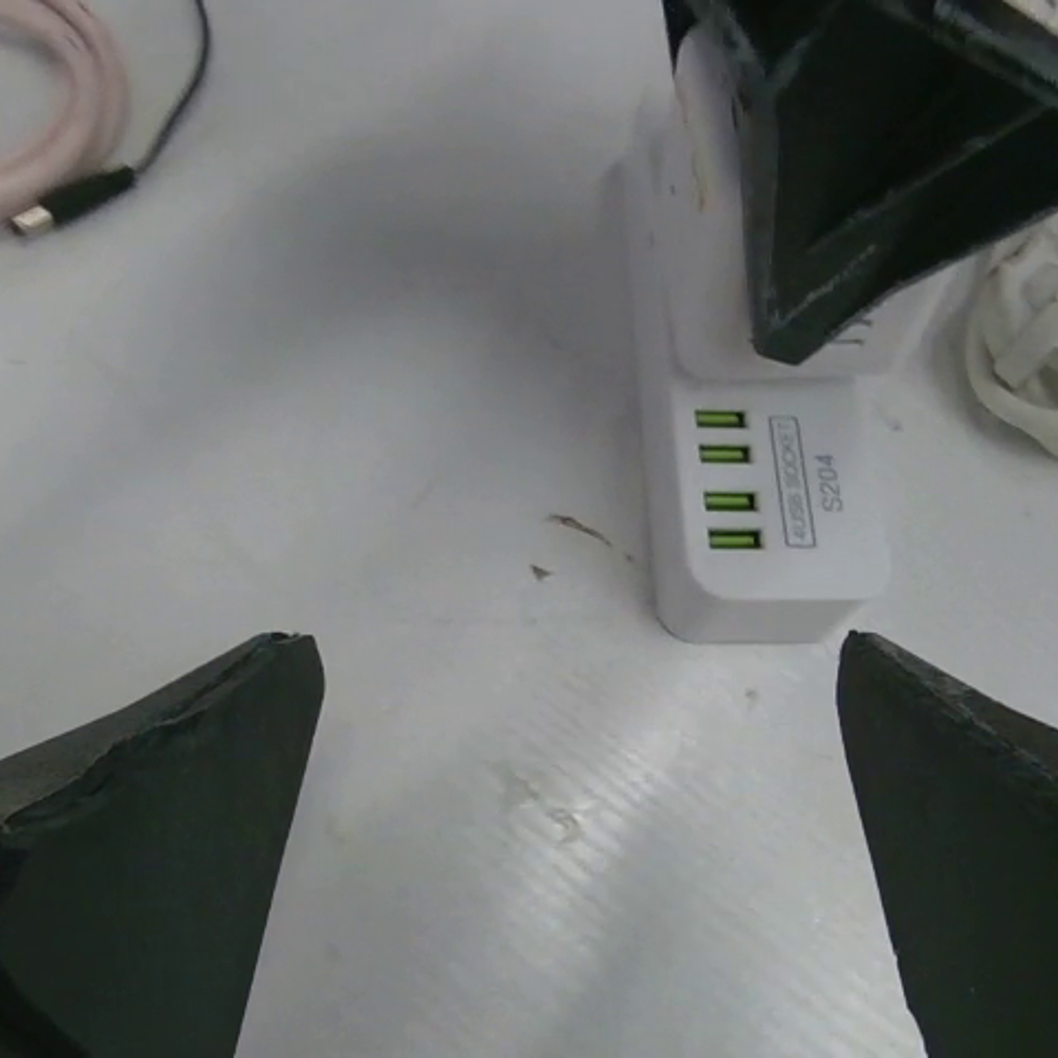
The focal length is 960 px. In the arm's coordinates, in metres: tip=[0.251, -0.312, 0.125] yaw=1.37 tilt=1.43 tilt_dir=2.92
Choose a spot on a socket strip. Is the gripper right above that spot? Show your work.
Socket strip: pixel (761, 521)
Spot straight below the gripper: (544, 800)
Offset right in the image ≈ 0.045 m
Offset up in the image ≈ 0.053 m
Image right, in the arm's axes = (cos(yaw), sin(yaw)) = (cos(1.37), sin(1.37)) = (0.199, 0.980)
Image up, in the arm's axes = (-sin(yaw), cos(yaw)) = (-0.980, 0.199)
Move = offset right * image right + offset up * image up = 0.045 * (0.199, 0.980) + 0.053 * (-0.980, 0.199) = (-0.043, 0.055) m
Target = tip + move = (0.251, -0.312) + (-0.043, 0.055) = (0.208, -0.257) m
Length of the move = sqrt((-0.043)^2 + 0.055^2) = 0.070 m
Lined up (within 0.02 m)? 0.070 >= 0.02, so no
